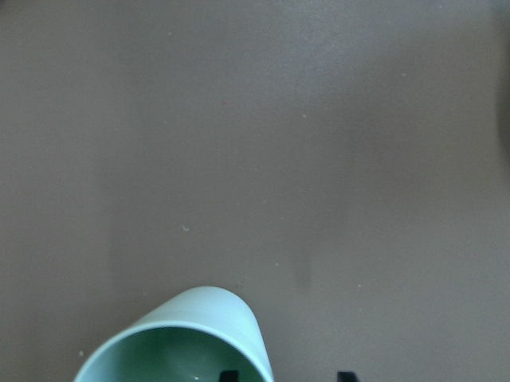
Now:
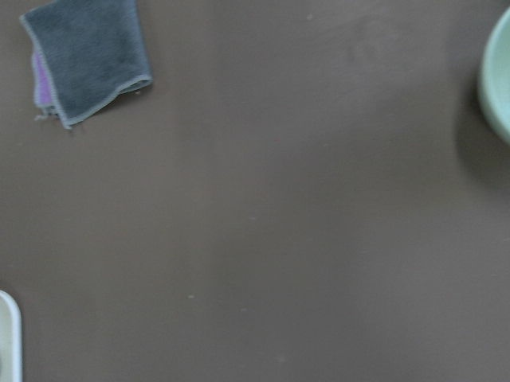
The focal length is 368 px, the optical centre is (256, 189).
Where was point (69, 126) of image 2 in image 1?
out of view
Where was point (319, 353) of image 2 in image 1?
out of view
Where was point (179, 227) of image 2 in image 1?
[57, 240]
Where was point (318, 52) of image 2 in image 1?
out of view
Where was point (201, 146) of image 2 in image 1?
[97, 105]
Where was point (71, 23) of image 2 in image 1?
out of view
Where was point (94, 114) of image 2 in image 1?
out of view
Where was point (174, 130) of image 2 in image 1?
[50, 74]
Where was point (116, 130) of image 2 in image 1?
out of view
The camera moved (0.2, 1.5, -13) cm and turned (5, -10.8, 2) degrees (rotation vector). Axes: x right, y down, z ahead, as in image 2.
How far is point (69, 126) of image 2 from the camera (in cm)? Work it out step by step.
In image 1: out of view, so can't triangulate
Estimated depth ≈ 37.9 cm
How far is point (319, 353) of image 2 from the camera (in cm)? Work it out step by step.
In image 1: out of view, so can't triangulate
Estimated depth ≈ 31.9 cm
